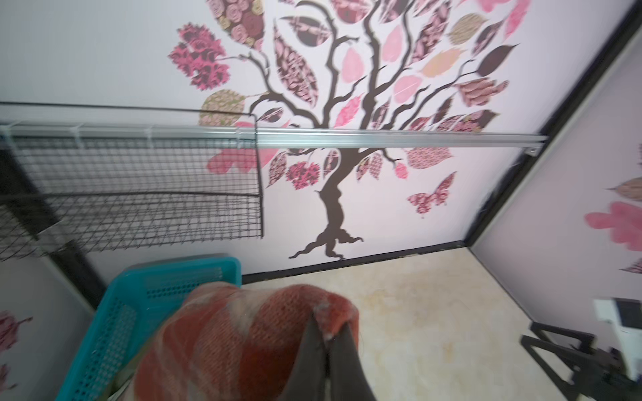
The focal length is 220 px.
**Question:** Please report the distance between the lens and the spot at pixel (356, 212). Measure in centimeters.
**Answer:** 66.6 centimeters

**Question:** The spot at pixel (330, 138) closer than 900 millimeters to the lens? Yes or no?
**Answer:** yes

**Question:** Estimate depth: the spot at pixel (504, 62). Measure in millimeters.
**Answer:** 495 millimeters

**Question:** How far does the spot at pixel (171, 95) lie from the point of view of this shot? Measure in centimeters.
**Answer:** 36.4 centimeters

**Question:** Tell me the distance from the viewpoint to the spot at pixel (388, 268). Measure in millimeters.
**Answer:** 741 millimeters

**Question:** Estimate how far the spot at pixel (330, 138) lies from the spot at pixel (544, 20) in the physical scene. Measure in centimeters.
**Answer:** 50.1 centimeters

